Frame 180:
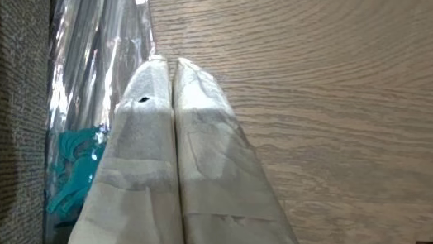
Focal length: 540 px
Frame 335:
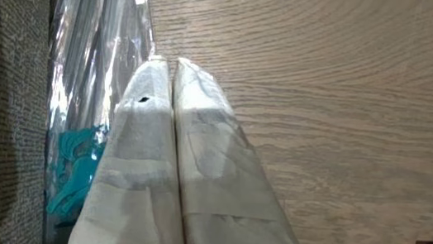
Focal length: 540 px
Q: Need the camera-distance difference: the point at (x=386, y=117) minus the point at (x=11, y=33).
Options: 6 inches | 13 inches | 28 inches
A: 13 inches
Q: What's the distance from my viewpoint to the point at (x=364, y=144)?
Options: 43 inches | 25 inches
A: 25 inches
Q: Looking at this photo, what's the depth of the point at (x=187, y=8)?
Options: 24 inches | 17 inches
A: 24 inches
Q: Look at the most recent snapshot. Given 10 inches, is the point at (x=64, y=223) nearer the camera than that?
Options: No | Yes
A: No
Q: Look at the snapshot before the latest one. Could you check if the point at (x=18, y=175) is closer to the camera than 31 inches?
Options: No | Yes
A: Yes
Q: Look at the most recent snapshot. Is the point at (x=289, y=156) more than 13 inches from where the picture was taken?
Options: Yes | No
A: Yes
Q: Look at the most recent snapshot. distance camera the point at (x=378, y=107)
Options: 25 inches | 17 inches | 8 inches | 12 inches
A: 25 inches
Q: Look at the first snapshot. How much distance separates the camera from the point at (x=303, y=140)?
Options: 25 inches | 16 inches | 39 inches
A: 25 inches
